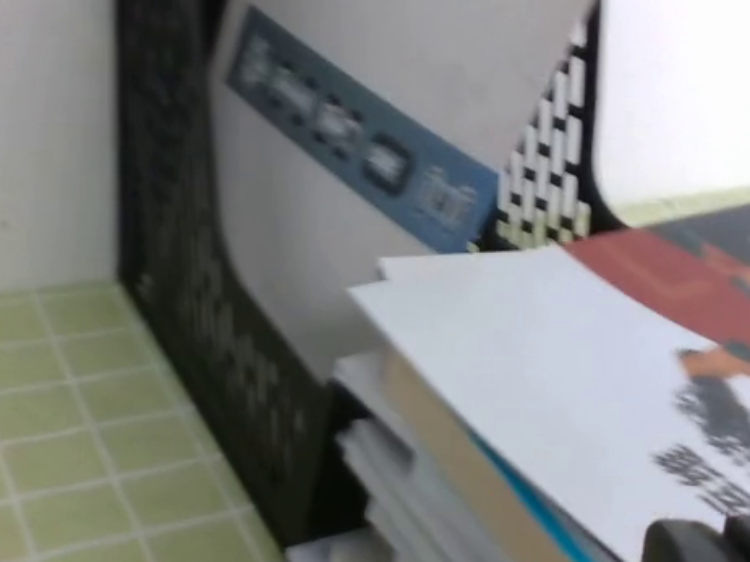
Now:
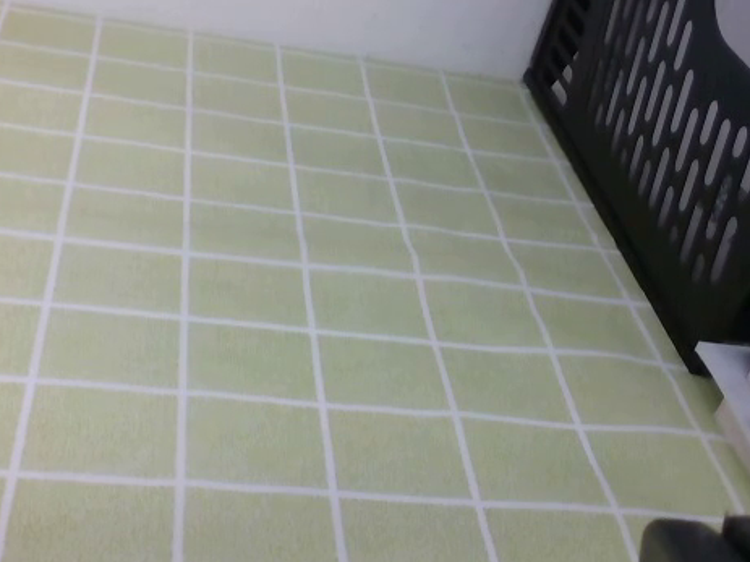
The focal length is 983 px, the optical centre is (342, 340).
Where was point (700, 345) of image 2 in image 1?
[289, 551]
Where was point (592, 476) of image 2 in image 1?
out of view
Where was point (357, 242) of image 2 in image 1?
out of view
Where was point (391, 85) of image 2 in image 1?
out of view
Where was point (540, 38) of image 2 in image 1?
[119, 238]
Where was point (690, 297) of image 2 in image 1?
[277, 499]
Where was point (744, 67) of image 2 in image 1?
[260, 310]
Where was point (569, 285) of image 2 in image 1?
[179, 510]
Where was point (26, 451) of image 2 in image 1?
out of view
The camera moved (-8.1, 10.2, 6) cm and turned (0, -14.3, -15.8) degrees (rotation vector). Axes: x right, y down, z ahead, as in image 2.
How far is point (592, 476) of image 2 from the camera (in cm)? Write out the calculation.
In image 1: out of view, so can't triangulate
Depth ≈ 34.8 cm
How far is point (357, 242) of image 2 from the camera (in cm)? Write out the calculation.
In image 1: out of view, so can't triangulate
Depth ≈ 43.4 cm
